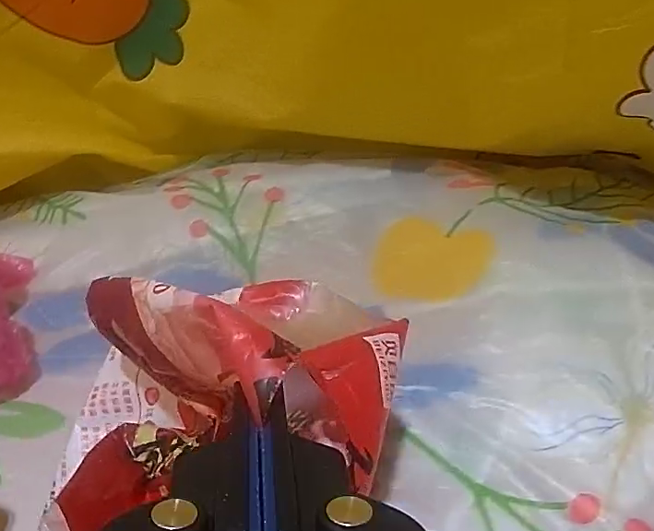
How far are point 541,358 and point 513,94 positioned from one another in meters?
0.131

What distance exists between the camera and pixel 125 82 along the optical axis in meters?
0.342

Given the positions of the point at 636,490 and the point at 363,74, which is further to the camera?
the point at 363,74

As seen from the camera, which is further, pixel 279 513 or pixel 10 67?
pixel 10 67

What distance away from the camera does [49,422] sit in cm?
22.0

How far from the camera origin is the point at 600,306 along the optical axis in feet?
0.811

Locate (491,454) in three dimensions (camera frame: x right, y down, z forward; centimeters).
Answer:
(6.4, 7.1, 20.3)

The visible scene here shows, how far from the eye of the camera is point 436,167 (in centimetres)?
33.5

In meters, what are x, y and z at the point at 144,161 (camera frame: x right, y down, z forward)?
(-0.122, -0.070, 0.366)

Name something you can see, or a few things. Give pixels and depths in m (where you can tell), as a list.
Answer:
- red wrapper (240, 389)
- floral sheet (581, 379): 0.220 m

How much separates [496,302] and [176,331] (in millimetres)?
167

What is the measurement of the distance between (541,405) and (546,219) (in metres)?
0.117

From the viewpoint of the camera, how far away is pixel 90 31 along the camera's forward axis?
322mm

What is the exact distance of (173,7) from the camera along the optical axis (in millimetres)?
310

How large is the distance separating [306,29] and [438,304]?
155 millimetres

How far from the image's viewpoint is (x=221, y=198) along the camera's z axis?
32.0cm

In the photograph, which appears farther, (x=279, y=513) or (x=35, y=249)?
(x=35, y=249)

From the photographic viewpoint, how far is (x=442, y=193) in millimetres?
319
